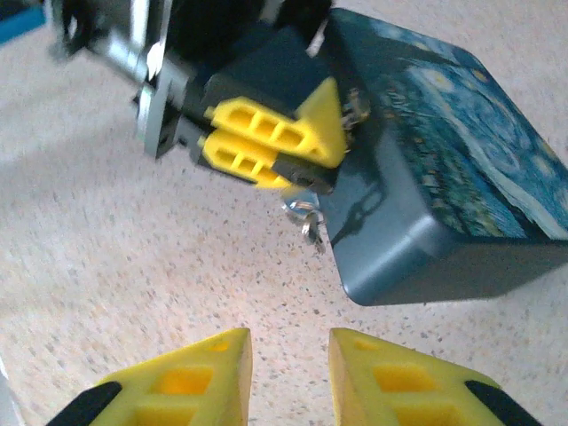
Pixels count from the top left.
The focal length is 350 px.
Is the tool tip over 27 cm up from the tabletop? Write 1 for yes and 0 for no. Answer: 0
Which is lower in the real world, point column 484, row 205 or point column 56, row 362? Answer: point column 56, row 362
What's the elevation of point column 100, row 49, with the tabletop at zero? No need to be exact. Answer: roughly 16 cm
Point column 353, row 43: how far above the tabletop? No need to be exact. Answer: roughly 12 cm
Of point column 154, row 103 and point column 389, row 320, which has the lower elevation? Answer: point column 389, row 320
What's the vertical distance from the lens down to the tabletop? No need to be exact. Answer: roughly 24 cm
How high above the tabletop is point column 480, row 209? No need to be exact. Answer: roughly 10 cm
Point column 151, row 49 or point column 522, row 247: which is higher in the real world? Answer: point column 151, row 49
